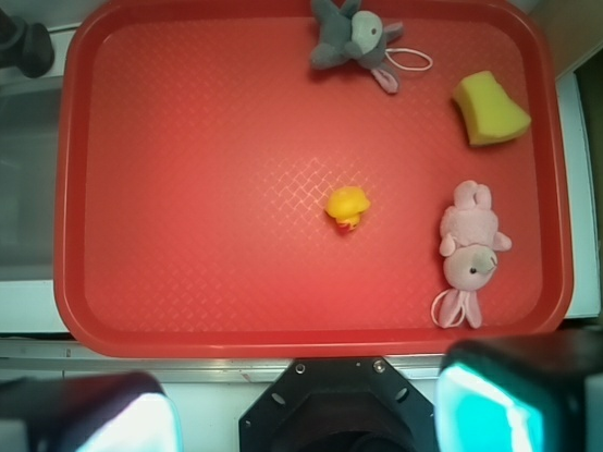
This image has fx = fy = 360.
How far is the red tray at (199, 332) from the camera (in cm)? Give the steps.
Actual span ≈ 40.9 cm
Edge pixels: (58, 179), (564, 179)
Span in the image = 564 - 58 = 506 px
Depth = focal length * actual span / span in the image = 360 * 40.9 / 506 = 29.1 cm
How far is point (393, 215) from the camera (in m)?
0.291
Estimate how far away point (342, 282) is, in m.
0.289
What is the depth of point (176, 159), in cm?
29.1
